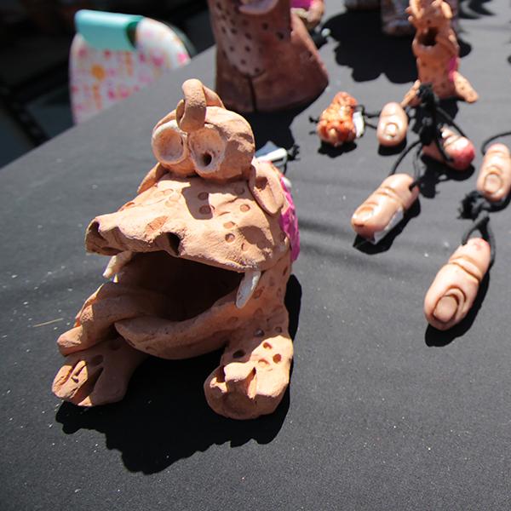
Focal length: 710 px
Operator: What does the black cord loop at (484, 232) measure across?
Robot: 1.7 cm
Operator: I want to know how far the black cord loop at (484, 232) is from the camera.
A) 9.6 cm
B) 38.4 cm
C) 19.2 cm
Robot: B) 38.4 cm
